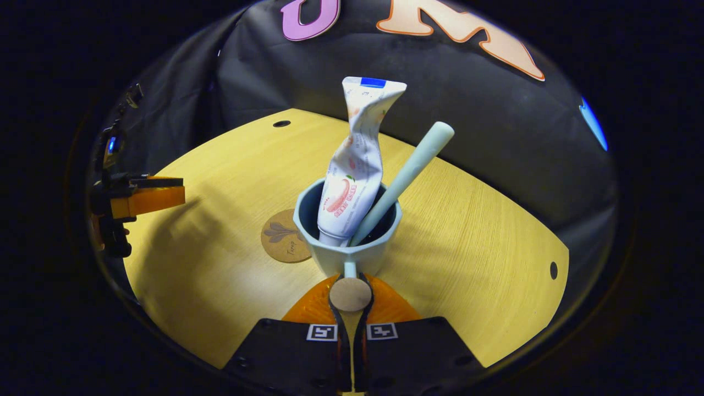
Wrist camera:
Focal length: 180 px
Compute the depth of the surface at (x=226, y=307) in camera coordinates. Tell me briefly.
It's 135 millimeters away.
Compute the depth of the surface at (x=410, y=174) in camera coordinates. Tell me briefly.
It's 107 millimeters away.
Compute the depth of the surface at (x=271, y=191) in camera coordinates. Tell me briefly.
It's 277 millimeters away.
